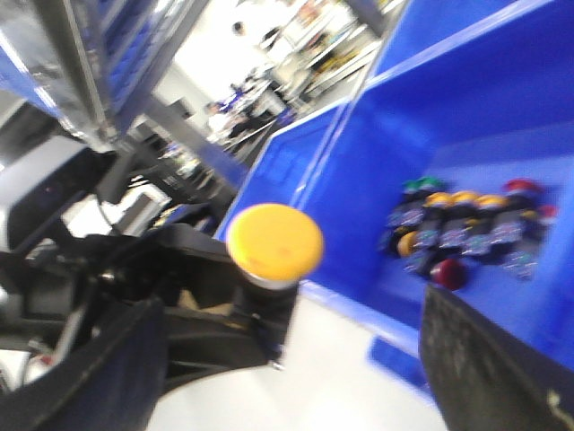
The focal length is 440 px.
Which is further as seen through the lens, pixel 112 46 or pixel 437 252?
pixel 112 46

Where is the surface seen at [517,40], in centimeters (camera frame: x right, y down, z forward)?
(23.0, -16.1, 43.8)

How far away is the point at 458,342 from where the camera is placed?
9.3cm

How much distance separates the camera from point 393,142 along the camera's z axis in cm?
69.3

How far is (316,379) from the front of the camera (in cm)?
66.8

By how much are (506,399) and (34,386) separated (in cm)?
8.0

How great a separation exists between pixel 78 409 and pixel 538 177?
0.547m

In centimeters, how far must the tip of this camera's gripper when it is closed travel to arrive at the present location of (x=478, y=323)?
4.5

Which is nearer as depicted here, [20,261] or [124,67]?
[20,261]

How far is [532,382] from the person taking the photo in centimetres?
7.2

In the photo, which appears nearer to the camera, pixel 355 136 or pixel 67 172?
pixel 67 172

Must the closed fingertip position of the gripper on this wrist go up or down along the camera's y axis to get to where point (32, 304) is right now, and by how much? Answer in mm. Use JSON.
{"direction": "down", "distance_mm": 20}

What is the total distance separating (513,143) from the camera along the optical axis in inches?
22.60

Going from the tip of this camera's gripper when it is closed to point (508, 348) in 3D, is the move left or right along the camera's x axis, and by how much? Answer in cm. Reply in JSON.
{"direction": "right", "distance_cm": 3.9}

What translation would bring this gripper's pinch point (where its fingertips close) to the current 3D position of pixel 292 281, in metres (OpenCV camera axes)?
(0.000, -0.001, 0.061)

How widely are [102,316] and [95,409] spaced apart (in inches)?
6.16

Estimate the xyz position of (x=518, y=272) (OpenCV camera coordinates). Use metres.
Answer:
(0.226, 0.065, 0.430)

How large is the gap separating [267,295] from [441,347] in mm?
100

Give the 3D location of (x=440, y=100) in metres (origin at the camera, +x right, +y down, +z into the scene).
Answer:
(0.210, -0.141, 0.595)

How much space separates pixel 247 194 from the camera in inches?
42.02

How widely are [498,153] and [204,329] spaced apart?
0.520 meters

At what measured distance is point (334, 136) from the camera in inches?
27.78

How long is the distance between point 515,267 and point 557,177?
12.5 cm

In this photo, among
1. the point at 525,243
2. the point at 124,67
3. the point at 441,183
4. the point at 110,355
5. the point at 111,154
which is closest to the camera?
the point at 110,355

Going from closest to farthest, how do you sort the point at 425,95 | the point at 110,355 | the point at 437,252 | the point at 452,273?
1. the point at 110,355
2. the point at 452,273
3. the point at 437,252
4. the point at 425,95

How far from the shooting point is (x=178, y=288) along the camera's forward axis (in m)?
0.255

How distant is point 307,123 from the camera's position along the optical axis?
0.906 m
